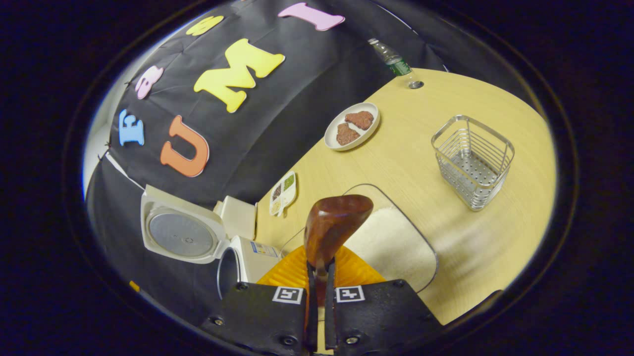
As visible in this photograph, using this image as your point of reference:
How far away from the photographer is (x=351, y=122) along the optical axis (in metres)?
0.49

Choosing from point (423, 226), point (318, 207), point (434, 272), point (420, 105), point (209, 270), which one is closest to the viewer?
point (318, 207)

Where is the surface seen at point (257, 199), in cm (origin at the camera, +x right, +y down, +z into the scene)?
(-32.8, 10.9, 82.1)

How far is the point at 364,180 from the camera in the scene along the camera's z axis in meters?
0.35

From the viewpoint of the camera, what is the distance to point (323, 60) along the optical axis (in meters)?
0.48

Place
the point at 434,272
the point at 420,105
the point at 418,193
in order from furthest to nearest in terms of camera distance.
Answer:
the point at 420,105, the point at 418,193, the point at 434,272

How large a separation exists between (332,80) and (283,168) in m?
0.51

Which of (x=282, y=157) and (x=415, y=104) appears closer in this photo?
(x=415, y=104)

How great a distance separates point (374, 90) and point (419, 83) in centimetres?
28.6

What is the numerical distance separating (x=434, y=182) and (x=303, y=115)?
0.57 metres

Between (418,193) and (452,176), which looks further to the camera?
(418,193)

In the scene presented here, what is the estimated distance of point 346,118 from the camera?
0.51m

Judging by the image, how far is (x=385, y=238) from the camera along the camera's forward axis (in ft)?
0.78

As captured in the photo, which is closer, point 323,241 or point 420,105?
point 323,241

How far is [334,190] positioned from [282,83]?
534 millimetres

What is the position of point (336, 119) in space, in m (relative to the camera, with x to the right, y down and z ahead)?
(0.067, -0.257, 0.542)

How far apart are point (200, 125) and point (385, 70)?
91.2 centimetres

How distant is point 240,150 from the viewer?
66.4 centimetres

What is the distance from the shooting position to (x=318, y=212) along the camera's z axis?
0.265 ft

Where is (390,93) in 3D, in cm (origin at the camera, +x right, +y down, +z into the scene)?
(25.3, -35.0, 44.1)

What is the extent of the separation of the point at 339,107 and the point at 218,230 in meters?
0.67

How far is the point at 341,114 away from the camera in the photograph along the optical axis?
532 mm

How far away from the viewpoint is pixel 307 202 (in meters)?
0.46
